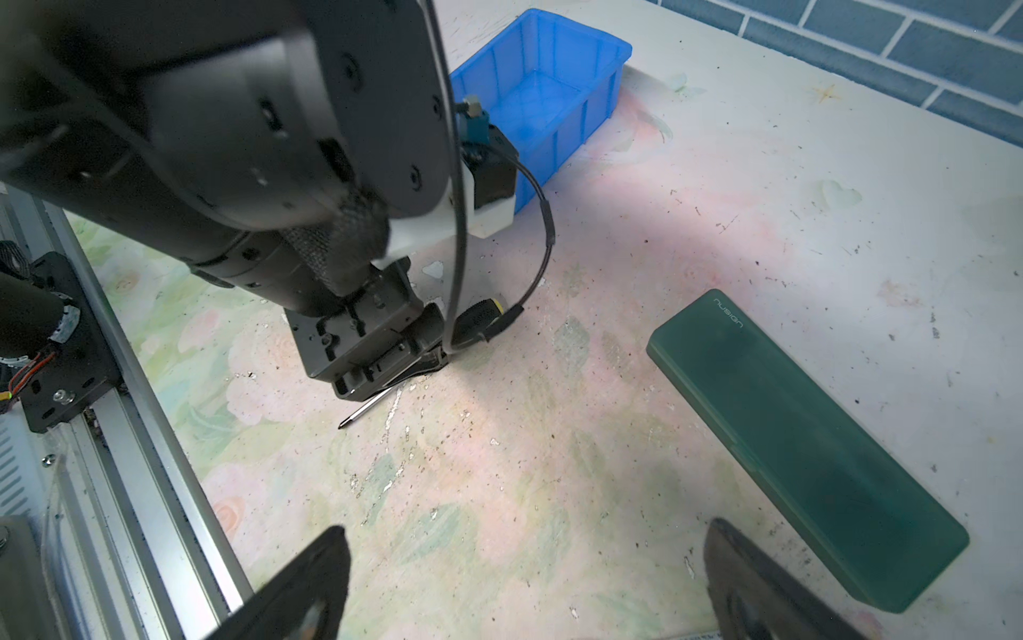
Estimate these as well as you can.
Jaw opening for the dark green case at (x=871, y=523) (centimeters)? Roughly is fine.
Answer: Something like 7 centimeters.
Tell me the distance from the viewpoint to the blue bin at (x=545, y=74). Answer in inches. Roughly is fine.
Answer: Maybe 17 inches.
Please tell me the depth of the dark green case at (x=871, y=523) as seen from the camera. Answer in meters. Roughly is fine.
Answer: Around 0.22 meters.
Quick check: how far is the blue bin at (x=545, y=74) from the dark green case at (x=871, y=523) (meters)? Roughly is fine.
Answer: I'd say 0.48 meters.
